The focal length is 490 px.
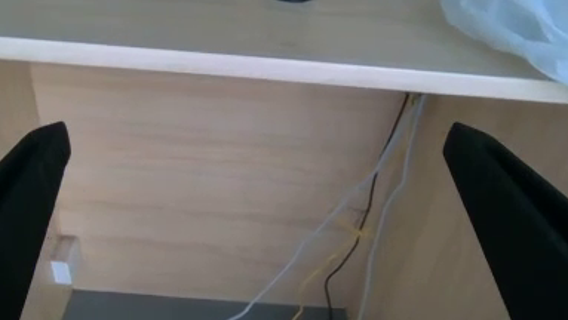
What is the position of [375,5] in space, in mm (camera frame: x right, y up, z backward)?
(89, 154, -493)

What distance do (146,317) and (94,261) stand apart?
18.9 cm

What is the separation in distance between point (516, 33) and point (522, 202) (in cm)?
32.3

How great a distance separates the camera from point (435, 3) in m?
0.52

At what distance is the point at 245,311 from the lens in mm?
1200

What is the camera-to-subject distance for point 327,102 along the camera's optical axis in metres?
0.90

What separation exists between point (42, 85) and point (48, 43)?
55.7cm

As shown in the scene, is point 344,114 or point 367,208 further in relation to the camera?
point 367,208

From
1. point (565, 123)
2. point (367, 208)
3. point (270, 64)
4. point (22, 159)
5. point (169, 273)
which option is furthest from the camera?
point (169, 273)

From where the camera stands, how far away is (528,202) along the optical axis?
0.348 feet

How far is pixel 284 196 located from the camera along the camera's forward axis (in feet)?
3.39

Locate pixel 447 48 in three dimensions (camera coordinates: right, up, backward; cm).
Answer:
(13.7, 9.5, -43.0)

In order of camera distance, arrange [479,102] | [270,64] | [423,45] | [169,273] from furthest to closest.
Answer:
[169,273] > [479,102] > [423,45] > [270,64]

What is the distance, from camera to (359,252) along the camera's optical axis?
1122 millimetres

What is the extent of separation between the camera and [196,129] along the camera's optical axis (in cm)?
92.3

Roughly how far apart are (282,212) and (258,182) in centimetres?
9.8

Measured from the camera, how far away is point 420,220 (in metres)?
0.88

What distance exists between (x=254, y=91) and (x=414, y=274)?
1.431 feet

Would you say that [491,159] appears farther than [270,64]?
No

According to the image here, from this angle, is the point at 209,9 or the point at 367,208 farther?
the point at 367,208

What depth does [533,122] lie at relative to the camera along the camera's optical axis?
24.20 inches

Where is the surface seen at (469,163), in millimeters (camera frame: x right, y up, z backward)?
(45, -1, -127)

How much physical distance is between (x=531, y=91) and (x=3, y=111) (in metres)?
0.74
